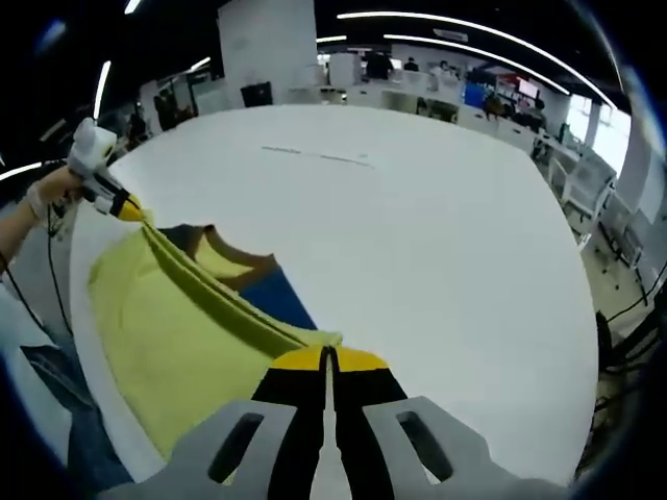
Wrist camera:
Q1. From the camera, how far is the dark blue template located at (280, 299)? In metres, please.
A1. Around 0.192 metres.

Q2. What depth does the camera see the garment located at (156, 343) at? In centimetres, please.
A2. I'd say 15.4 centimetres.

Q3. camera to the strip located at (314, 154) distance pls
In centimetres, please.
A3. Looks like 43.1 centimetres.

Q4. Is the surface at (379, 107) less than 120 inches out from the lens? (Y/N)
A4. Y

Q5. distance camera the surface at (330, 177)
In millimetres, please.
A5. I'd say 352 millimetres.

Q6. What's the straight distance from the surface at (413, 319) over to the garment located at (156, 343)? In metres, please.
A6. Straight line: 0.245 metres.

